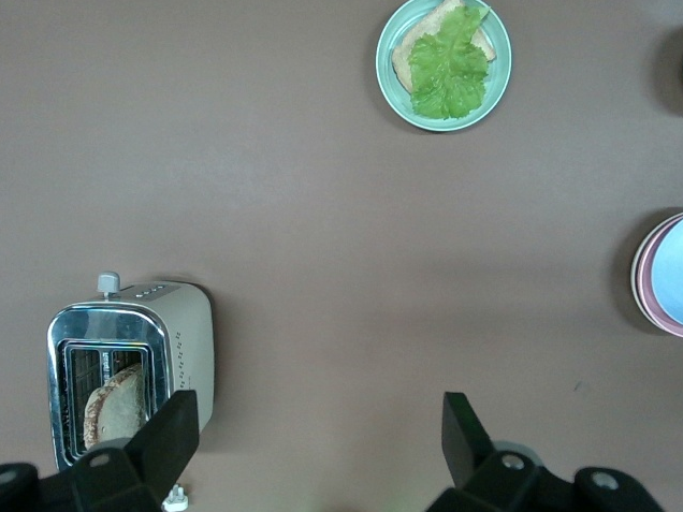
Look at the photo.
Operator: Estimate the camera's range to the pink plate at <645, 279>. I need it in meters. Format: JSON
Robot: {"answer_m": 0.618}
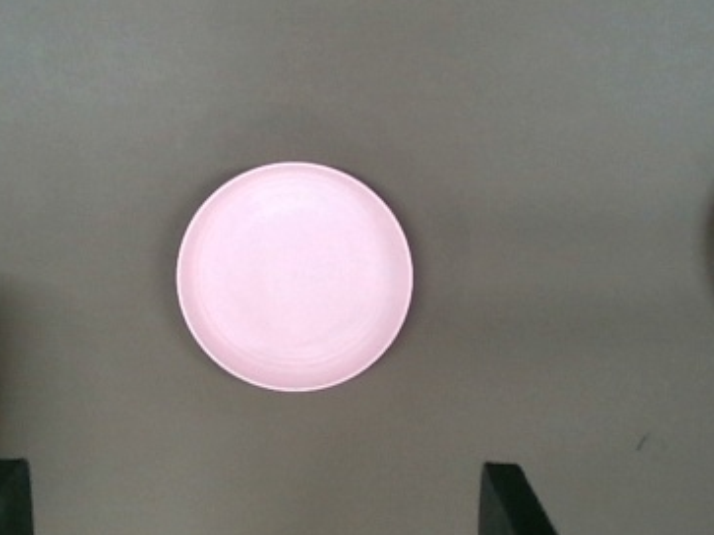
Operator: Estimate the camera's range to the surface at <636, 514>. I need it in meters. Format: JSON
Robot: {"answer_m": 0.728}
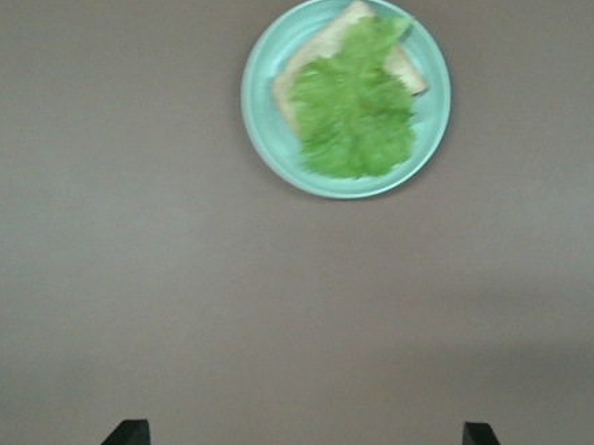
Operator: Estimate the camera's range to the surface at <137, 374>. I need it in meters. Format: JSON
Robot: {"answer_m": 0.530}
